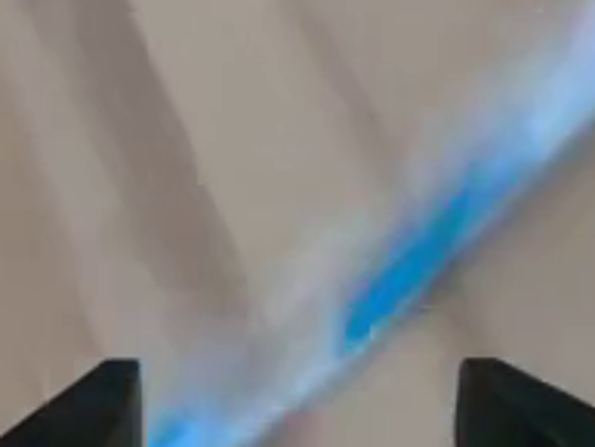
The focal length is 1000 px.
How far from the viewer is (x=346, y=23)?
24.7 cm

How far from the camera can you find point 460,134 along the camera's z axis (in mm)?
228

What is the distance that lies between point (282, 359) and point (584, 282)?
68 millimetres

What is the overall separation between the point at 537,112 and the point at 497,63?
0.02 metres

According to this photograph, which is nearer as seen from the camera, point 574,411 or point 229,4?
point 574,411

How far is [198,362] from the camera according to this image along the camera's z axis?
0.24 metres

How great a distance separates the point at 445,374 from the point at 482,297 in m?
0.02

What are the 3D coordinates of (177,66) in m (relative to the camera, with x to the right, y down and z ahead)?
(-0.033, -0.042, 0.264)

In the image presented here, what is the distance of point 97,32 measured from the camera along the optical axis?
0.911 feet

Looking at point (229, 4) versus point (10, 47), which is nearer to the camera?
point (229, 4)

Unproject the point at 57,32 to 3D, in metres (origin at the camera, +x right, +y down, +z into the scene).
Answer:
(-0.070, -0.056, 0.284)

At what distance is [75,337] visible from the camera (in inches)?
10.07

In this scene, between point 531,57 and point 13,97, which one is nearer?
point 531,57

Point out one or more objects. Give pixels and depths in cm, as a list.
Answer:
- blue toothbrush (507, 161): 22.2 cm

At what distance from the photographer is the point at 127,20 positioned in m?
0.28

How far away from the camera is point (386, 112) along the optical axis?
0.779 ft

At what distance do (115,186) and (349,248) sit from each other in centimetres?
7.0

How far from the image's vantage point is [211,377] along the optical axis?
237 millimetres
